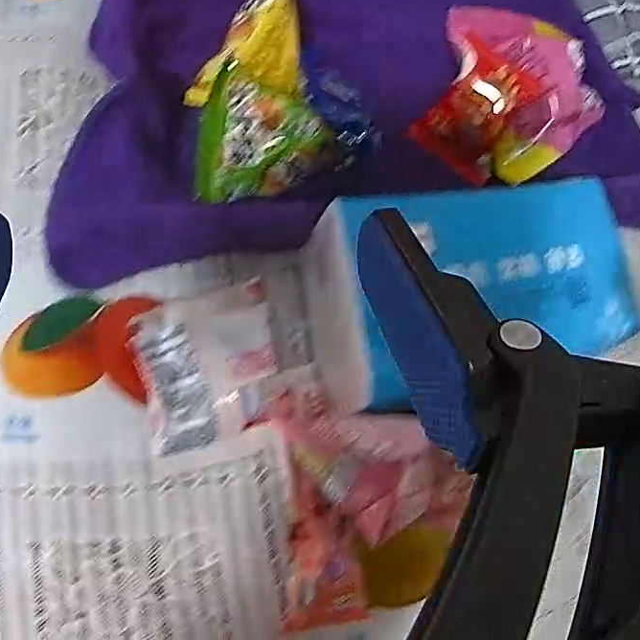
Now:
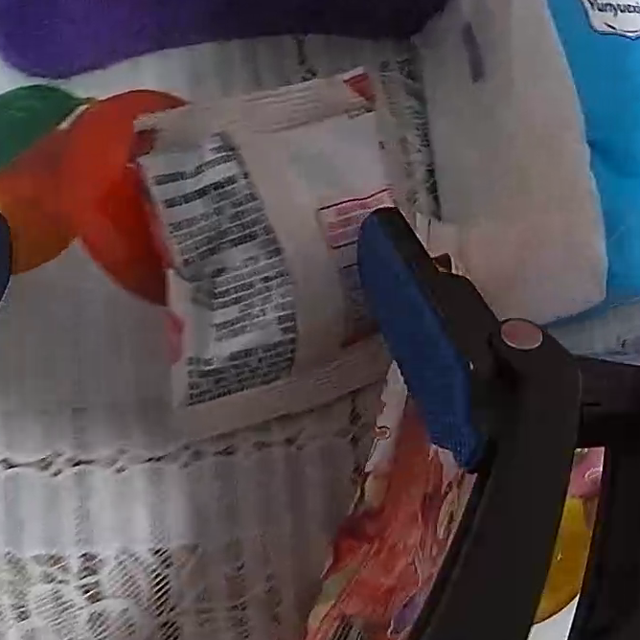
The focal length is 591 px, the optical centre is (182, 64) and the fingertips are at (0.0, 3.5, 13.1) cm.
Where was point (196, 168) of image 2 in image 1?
[164, 338]
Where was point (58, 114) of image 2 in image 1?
[90, 311]
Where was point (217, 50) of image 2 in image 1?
[179, 267]
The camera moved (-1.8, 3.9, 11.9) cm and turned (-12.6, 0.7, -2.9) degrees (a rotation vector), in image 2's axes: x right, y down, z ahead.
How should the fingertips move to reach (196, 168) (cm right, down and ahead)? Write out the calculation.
Match in image 1: (164, 338)
Lens distortion: too large to triangulate
Estimated depth: about 12.3 cm
Right of the camera = (x - centre x) * depth / focal length = (196 - 182) * 12.3 / 591 = 0.3 cm
Down from the camera = (y - centre y) * depth / focal length = (168 - 64) * 12.3 / 591 = 2.2 cm
From the fingertips = (right, down, depth) - fingertips = (0.3, 2.2, 12.3) - (0.0, 3.5, 13.1) = (0.3, -1.3, -0.8) cm
Between the fingers? maybe
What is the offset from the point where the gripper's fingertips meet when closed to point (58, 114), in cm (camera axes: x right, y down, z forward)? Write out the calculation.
Match in image 1: (90, 311)
Lens distortion: too large to triangulate
Estimated depth: about 13.8 cm
Right of the camera = (x - centre x) * depth / focal length = (58 - 182) * 13.8 / 591 = -2.9 cm
Down from the camera = (y - centre y) * depth / focal length = (114 - 64) * 13.8 / 591 = 1.2 cm
From the fingertips = (right, down, depth) - fingertips = (-2.9, 1.2, 13.8) - (0.0, 3.5, 13.1) = (-2.9, -2.3, 0.7) cm
Between the fingers? no
